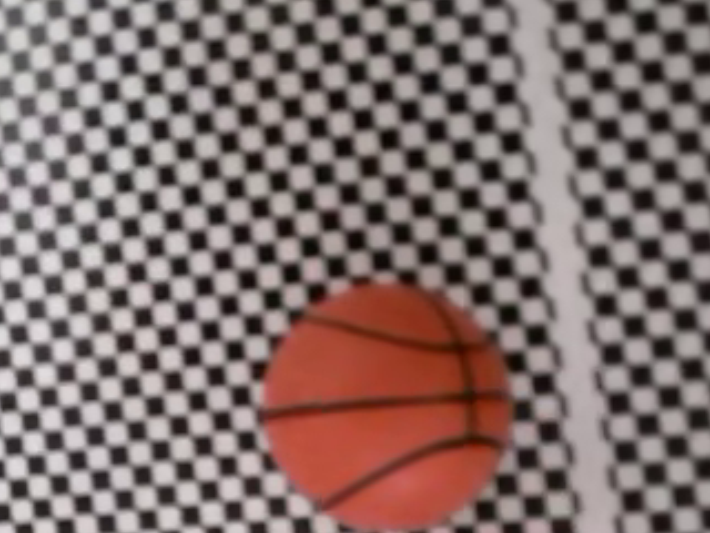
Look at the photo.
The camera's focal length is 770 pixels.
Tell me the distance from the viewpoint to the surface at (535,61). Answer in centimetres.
22 cm

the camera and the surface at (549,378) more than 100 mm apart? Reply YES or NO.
YES

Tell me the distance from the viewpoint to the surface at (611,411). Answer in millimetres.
214 mm

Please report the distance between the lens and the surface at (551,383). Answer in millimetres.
216 mm

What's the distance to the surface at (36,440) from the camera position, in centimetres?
23 cm

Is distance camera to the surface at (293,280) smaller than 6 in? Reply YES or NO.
NO

